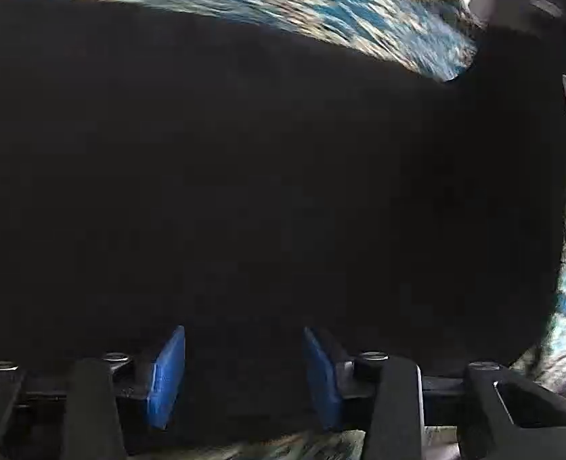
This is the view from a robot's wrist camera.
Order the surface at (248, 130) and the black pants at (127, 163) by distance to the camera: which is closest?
the black pants at (127, 163)
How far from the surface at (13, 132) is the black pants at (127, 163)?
0.053 metres
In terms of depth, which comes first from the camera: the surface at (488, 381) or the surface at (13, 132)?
the surface at (488, 381)
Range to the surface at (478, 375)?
0.091 metres
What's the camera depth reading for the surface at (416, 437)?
0.072 metres
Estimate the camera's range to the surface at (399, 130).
0.314 metres
